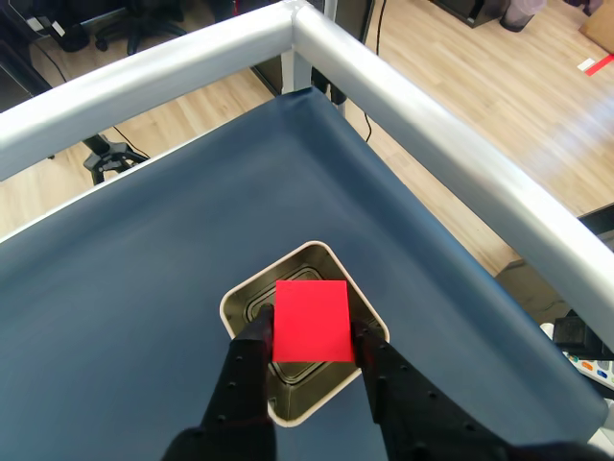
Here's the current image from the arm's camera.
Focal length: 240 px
the depth at the spot at (223,358)? Use cm. Format: JSON
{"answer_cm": 19.9}
Tell me how far into the scene the silver metal rail at (432,124) sits, measured from the camera. Use cm. Format: JSON
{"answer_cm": 17.2}
What depth would a depth sensor at the camera report for the spot at (484,213)? Use cm. Format: JSON
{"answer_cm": 17.1}
What's the range from the camera to the spot at (184,157)? Use cm. Format: JSON
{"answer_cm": 25.1}
Measure the straight-line distance from the silver metal rail at (432,124) to the spot at (297,73). Use cm. Format: JSON
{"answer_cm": 16.6}
Tell me how far into the scene the spot at (548,340) sits, measured from the camera. Use cm. Format: JSON
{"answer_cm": 20.3}
From where this photo was taken, how far away is the spot at (308,91)? Use cm. Format: JSON
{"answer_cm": 27.9}
